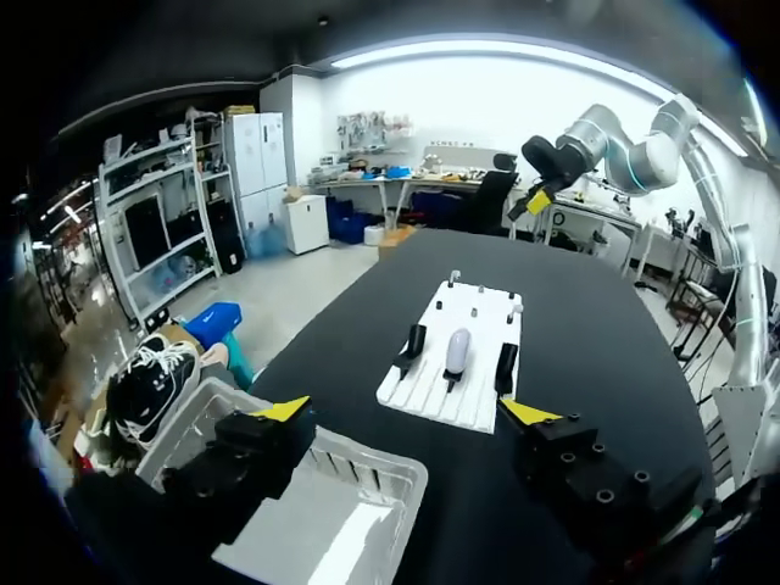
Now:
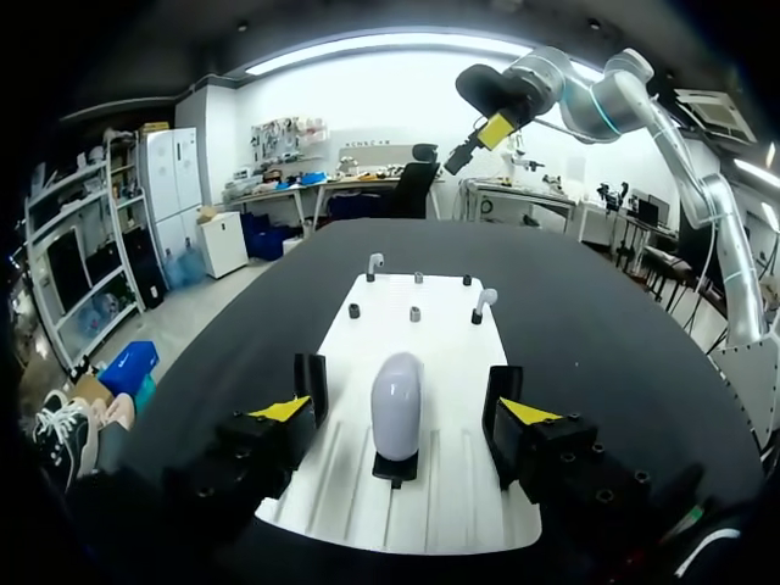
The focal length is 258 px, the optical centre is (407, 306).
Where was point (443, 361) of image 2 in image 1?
[484, 340]
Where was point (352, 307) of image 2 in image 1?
[438, 303]
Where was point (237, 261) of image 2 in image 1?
[318, 241]
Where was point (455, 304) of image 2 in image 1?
[499, 309]
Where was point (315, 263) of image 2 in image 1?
[411, 266]
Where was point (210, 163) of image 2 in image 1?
[296, 147]
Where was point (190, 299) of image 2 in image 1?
[269, 269]
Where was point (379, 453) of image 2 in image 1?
[446, 368]
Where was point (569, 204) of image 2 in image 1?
[636, 226]
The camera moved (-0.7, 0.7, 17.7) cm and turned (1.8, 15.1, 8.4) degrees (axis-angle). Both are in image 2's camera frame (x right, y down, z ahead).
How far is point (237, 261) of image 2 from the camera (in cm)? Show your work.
Same point in image 1: (318, 241)
Lens distortion: too large to triangulate
Depth by eye ≈ 228.0 cm
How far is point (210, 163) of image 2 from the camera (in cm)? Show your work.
Same point in image 1: (296, 147)
Lens distortion: too large to triangulate
Depth by eye ≈ 215.3 cm
